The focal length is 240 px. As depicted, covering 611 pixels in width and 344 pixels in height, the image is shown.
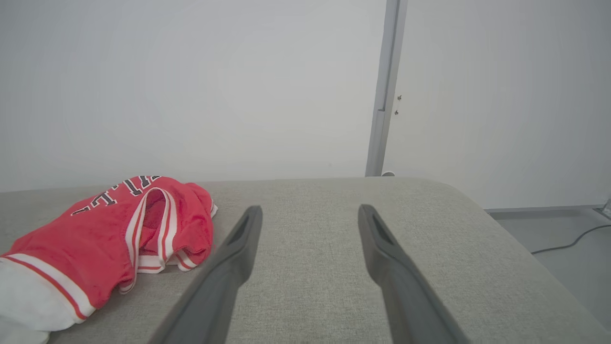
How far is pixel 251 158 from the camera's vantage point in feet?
2.11

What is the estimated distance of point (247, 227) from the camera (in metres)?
0.10

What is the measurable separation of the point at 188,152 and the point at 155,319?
18.31 inches

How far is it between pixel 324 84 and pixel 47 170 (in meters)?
0.76

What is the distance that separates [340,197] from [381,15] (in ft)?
1.42

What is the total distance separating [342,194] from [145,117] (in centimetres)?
50.7

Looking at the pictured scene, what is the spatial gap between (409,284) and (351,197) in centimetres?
34.4

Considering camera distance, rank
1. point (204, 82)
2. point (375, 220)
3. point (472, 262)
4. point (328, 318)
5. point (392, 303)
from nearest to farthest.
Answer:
point (392, 303) < point (375, 220) < point (328, 318) < point (472, 262) < point (204, 82)

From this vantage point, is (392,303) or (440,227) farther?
(440,227)

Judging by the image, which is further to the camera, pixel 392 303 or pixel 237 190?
pixel 237 190

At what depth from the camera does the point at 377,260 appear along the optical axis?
0.08 meters

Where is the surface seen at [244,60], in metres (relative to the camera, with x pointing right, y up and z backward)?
(-0.140, 0.251, -0.540)

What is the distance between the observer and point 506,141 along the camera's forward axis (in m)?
0.73

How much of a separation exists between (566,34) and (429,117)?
43.4 cm

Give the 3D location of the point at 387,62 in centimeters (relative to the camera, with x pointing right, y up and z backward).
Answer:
(20.4, 26.8, -58.6)

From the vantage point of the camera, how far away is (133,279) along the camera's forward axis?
0.786 ft

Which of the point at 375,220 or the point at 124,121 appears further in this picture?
the point at 124,121

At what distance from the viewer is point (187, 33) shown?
506 mm

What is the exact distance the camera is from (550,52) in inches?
24.47

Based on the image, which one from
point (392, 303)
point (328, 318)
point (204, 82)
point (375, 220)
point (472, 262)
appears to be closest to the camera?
point (392, 303)

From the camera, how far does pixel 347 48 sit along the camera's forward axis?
553mm

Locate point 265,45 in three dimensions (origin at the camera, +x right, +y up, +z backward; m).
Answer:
(-0.090, 0.281, -0.532)

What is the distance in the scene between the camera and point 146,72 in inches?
20.76
